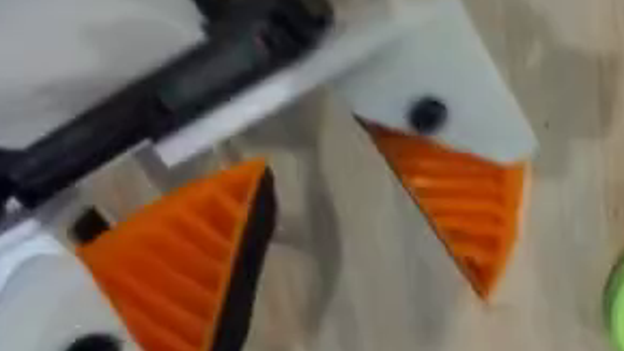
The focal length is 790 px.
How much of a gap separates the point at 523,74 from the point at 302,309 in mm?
180

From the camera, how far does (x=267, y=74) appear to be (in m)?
0.199

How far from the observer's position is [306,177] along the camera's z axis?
0.422m

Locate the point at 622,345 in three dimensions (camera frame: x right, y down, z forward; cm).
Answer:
(17.2, 9.6, 42.0)

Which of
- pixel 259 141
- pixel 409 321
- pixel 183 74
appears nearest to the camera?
pixel 183 74

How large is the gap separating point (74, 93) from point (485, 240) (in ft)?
0.399

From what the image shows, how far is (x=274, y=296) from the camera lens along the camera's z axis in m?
0.449

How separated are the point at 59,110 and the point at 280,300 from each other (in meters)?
0.269

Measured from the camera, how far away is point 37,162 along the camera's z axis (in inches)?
8.49

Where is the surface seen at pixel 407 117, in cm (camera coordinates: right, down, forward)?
(2.6, -1.6, 21.5)

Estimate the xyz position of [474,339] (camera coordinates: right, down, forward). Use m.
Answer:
(0.094, 0.095, 0.450)

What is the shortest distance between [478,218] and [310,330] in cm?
24.0

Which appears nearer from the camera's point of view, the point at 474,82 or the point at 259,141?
the point at 474,82

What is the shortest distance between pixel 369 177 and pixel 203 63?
22.9 cm

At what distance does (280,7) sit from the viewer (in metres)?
0.193

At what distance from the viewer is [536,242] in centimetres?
42.4

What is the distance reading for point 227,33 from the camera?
19.6 centimetres

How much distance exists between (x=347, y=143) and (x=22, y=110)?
0.239 m

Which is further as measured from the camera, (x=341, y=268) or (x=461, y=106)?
(x=341, y=268)

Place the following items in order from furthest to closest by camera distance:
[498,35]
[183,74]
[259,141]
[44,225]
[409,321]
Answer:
[409,321]
[259,141]
[498,35]
[44,225]
[183,74]

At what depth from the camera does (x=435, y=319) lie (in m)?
0.447

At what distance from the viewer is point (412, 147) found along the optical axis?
0.750 feet
